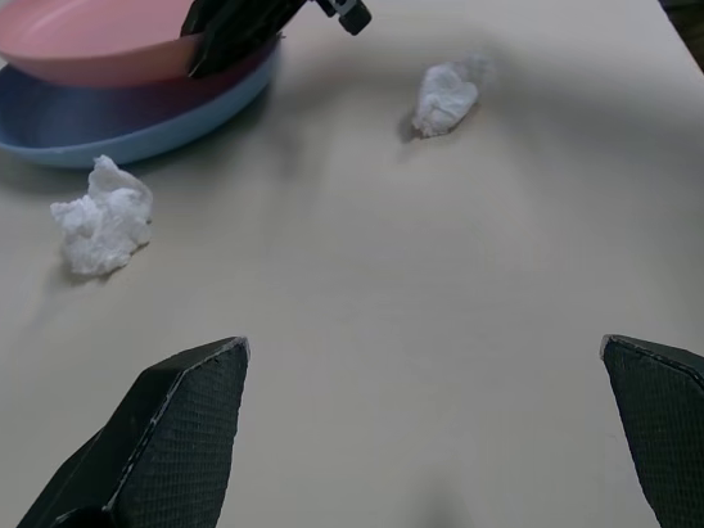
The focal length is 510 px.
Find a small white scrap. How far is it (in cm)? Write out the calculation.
Location: (103, 225)
Edge pixels: (66, 258), (140, 181)
Apparent span = sqrt((140 - 66)^2 + (258 - 181)^2) = 107 px
Actual span ≈ 4.8 cm
Depth = focal length * actual span / apparent span = 510 * 4.8 / 107 = 22.9 cm
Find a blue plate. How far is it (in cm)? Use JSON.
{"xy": [171, 121], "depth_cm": 26.0}
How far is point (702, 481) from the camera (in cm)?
7.0
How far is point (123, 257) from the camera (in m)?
0.233
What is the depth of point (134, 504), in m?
0.059
